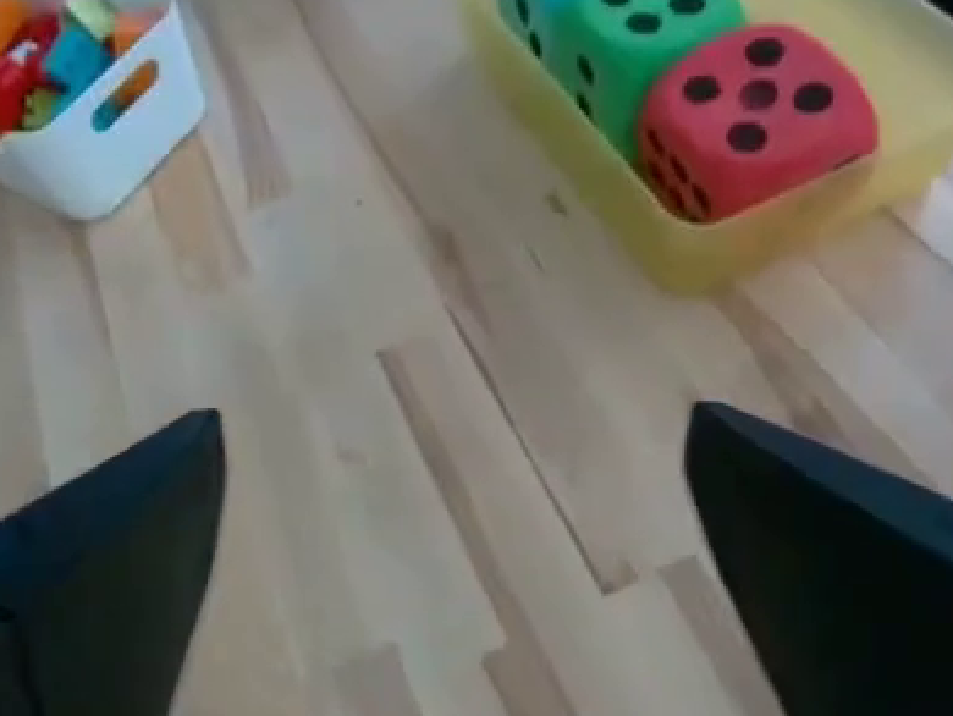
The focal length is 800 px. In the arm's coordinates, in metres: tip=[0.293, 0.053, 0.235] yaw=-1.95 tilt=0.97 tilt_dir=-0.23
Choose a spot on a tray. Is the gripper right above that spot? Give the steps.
Tray: pixel (944, 59)
Going straight down, the gripper lands at: (563, 711)
Gap right in the image ≈ 0.228 m
Gap up in the image ≈ 0.288 m
Image right, in the arm's axes = (cos(yaw), sin(yaw)) = (cos(-1.95), sin(-1.95)) = (-0.370, -0.929)
Image up, in the arm's axes = (-sin(yaw), cos(yaw)) = (0.929, -0.370)
Move = gap right × image right + gap up × image up = 0.228 × (-0.370, -0.929) + 0.288 × (0.929, -0.370) = (0.183, -0.318) m
New position = tip + move = (0.293, 0.053) + (0.183, -0.318) = (0.476, -0.265) m
Distance to move = √(0.183² + (-0.318)²) = 0.367 m
Lined up (within 0.02 m)? 0.367 ≥ 0.02, so no
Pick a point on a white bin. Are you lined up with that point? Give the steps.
White bin: pixel (86, 157)
Going straight down, the gripper lands at: (563, 711)
Gap right in the image ≈ -0.235 m
Gap up in the image ≈ 0.287 m
Image right, in the arm's axes = (cos(yaw), sin(yaw)) = (cos(-1.95), sin(-1.95)) = (-0.370, -0.929)
Image up, in the arm's axes = (-sin(yaw), cos(yaw)) = (0.929, -0.370)
Move = gap right × image right + gap up × image up = -0.235 × (-0.370, -0.929) + 0.287 × (0.929, -0.370) = (0.354, 0.112) m
New position = tip + move = (0.293, 0.053) + (0.354, 0.112) = (0.647, 0.165) m
Distance to move = √(0.354² + 0.112²) = 0.371 m
Lined up (within 0.02 m)? 0.371 ≥ 0.02, so no
